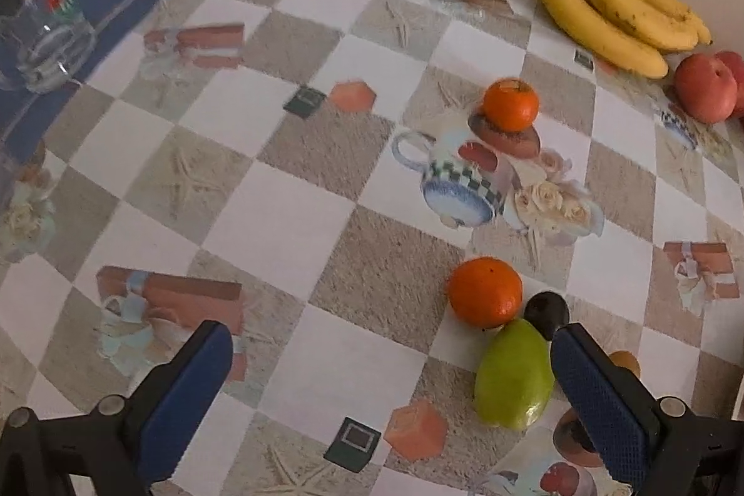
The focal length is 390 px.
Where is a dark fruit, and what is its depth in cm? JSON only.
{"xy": [546, 311], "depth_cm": 18.1}
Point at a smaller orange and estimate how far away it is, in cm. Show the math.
Position in the image: (484, 288)
Edge pixels: (477, 258), (494, 327)
Span in the image = sqrt((494 - 477)**2 + (327 - 258)**2) = 71 px
Physical span ~ 3.5 cm
Distance = focal length * physical span / span in the image = 390 * 3.5 / 71 = 19.2 cm
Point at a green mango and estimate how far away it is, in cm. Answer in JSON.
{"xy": [515, 378], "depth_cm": 15.3}
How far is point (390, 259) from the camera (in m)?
0.204
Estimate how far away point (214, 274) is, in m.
0.188
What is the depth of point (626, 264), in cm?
22.0
